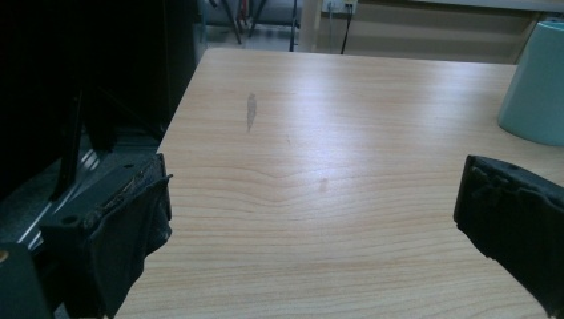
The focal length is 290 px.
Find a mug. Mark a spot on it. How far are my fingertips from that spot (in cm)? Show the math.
Where the fingertips would meet: pixel (307, 164), depth ≈ 11.2 cm
Mug: pixel (535, 83), depth ≈ 27.2 cm
Ahead = object depth − fingertip depth = 27.2 − 11.2 = 16.0 cm
Right of the fingertips ≈ 23.0 cm
Down from the fingertips ≈ -7.5 cm
Distance = √(ahead² + right² + down²) = √(16.0² + 23.0² + (-7.5)²) = 29.0 cm
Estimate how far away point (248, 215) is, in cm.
17.7
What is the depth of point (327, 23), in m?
1.469
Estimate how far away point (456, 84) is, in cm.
43.0
